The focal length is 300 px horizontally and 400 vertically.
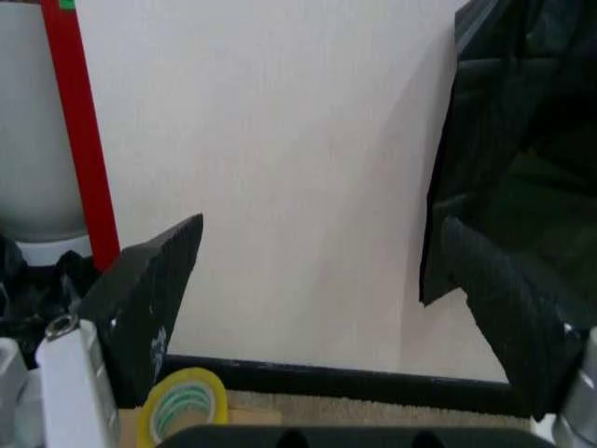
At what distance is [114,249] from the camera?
66.5cm

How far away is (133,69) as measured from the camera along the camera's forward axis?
416 mm

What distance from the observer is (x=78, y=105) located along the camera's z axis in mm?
574

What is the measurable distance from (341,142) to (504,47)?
0.200 m

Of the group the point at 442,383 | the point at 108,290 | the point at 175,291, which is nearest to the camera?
the point at 108,290

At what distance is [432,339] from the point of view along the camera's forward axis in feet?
1.724

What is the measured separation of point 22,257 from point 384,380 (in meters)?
0.872

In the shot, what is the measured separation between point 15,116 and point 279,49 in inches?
24.16

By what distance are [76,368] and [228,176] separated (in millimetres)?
407

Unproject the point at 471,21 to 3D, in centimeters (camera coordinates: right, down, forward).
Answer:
(18.9, -16.9, 33.2)

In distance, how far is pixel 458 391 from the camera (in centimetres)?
55.0

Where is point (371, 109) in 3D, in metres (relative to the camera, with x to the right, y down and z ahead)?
(0.099, -0.119, 0.415)

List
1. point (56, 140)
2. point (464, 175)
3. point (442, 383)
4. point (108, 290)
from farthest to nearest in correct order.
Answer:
point (56, 140) → point (442, 383) → point (464, 175) → point (108, 290)

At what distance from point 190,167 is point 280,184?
0.137 m

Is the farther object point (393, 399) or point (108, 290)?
point (393, 399)

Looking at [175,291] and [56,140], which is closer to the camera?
[175,291]

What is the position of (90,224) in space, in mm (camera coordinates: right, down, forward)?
(-460, -2, 659)

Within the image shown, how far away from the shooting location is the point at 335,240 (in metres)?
0.479

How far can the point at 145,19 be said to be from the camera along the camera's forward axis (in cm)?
39.6

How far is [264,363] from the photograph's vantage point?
1.853 ft

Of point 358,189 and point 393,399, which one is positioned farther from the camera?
point 393,399

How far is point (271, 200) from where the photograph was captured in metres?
0.464

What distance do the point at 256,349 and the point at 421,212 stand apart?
0.336 metres
